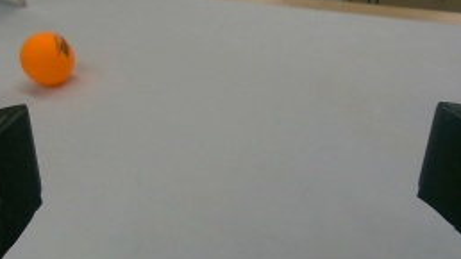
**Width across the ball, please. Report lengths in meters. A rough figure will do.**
0.04 m

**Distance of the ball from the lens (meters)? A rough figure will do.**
0.29 m

